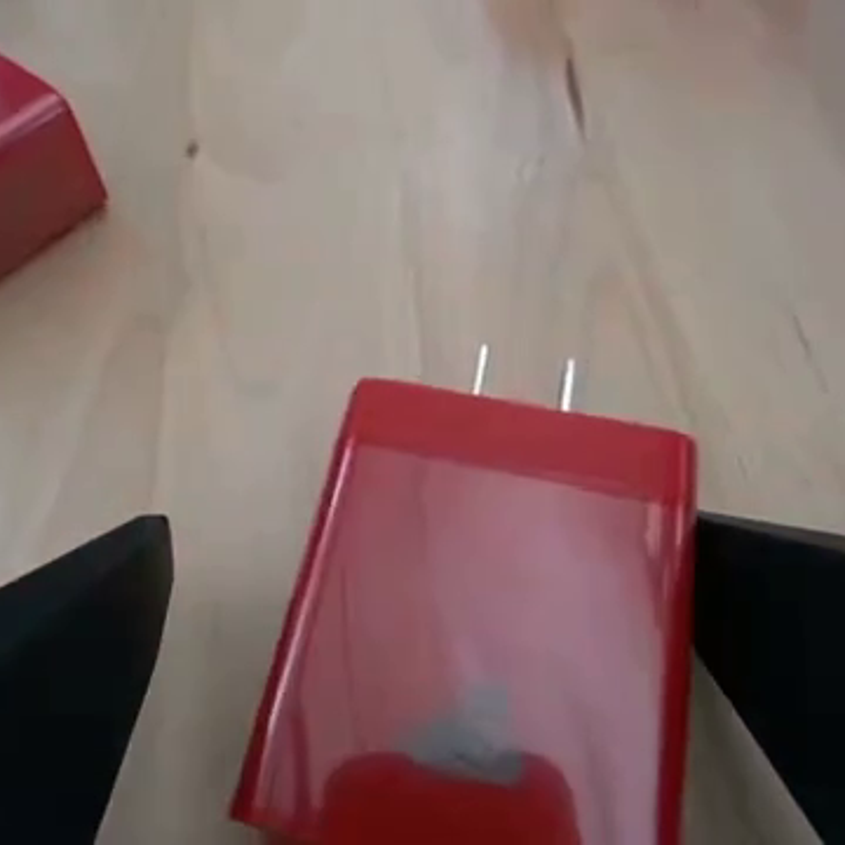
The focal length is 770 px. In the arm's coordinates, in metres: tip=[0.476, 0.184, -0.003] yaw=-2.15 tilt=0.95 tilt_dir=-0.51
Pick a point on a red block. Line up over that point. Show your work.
Red block: pixel (480, 693)
Where the gripper would land: (428, 549)
Offset right in the picture ≈ 0.004 m
Offset up in the picture ≈ -0.024 m
Picture right, in the arm's axes = (cos(yaw), sin(yaw)) = (cos(-2.15), sin(-2.15)) = (-0.547, -0.837)
Picture up, in the arm's axes = (-sin(yaw), cos(yaw)) = (0.837, -0.547)
Move = offset right × picture right + offset up × picture up = 0.004 × (-0.547, -0.837) + (-0.024) × (0.837, -0.547) = (-0.022, 0.010) m
Goal = tip + move = (0.476, 0.184) + (-0.022, 0.010) = (0.454, 0.194) m
Length of the move = √((-0.022)² + 0.010²) = 0.024 m
Lined up already (within 0.02 m)? 0.024 ≥ 0.02, so no
